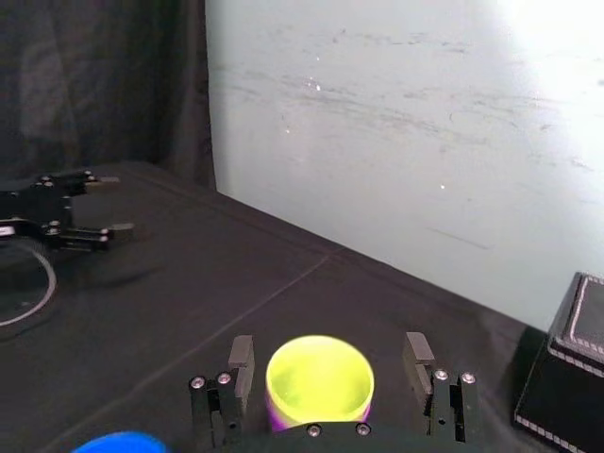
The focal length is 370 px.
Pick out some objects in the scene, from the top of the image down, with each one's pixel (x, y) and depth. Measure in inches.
1. yellow and purple cup: [310, 378]; 10.1 in
2. black box: [562, 401]; 10.6 in

